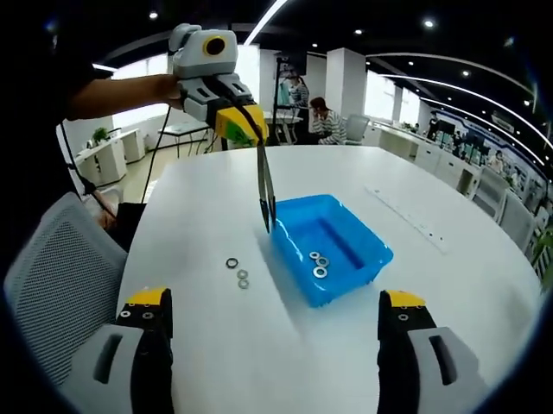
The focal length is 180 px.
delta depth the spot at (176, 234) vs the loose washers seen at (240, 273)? ~5.7 centimetres
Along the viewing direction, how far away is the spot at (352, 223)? ~26.8 centimetres
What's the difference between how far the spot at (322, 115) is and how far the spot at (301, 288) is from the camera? ~170.1 centimetres
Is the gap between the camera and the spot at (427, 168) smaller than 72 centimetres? nope
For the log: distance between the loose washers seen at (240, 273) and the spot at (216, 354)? ~11.8 centimetres
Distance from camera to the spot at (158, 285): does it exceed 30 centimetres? nope
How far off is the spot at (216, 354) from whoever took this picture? ~13.8 centimetres
